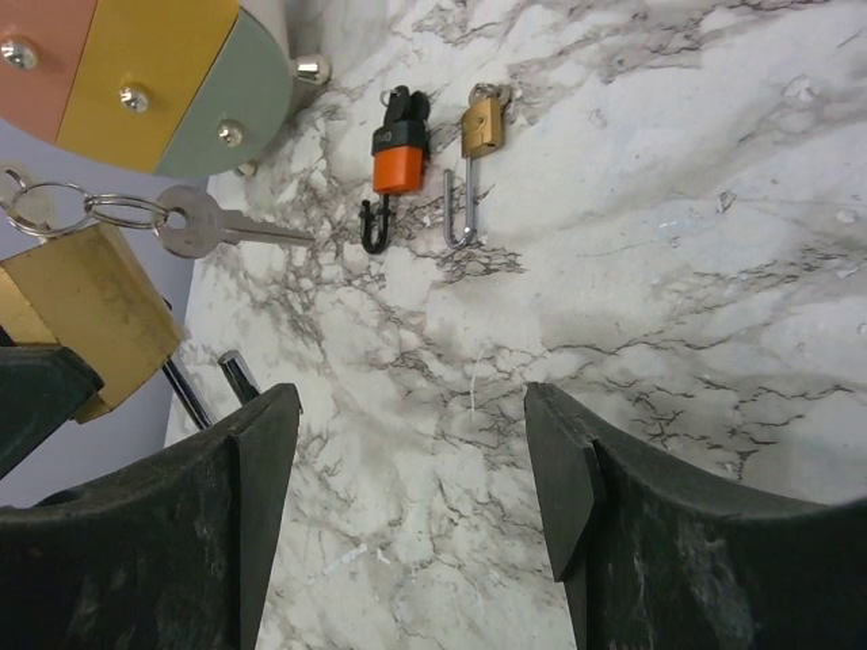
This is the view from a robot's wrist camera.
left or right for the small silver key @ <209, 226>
Left.
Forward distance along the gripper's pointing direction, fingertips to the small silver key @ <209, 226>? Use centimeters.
2.9 centimeters.
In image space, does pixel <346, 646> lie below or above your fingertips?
Below.
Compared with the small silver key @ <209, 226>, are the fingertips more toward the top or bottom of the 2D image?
Bottom.
